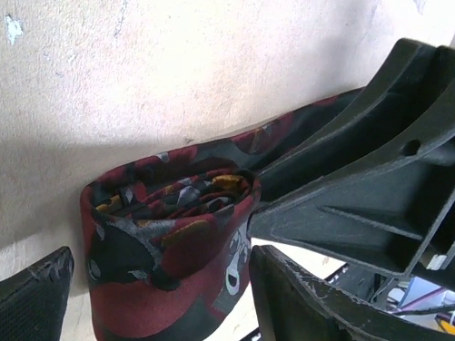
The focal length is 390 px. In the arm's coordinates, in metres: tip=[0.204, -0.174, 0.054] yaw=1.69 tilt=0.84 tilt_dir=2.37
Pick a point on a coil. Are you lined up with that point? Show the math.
Coil: pixel (171, 267)
Going straight down, the gripper lands at: (168, 254)
Offset right in the image ≈ -0.003 m
Offset up in the image ≈ -0.002 m
Image right, in the arm's axes = (cos(yaw), sin(yaw)) = (cos(1.69), sin(1.69)) = (-0.119, 0.993)
Image up, in the arm's axes = (-sin(yaw), cos(yaw)) = (-0.993, -0.119)
Move = offset right × image right + offset up × image up = -0.003 × (-0.119, 0.993) + (-0.002) × (-0.993, -0.119) = (0.002, -0.003) m
New position = tip + move = (0.204, -0.174) + (0.002, -0.003) = (0.206, -0.177) m
Distance to move = √(0.002² + (-0.003)²) = 0.004 m
Lined up (within 0.02 m)? 0.004 < 0.02, so yes
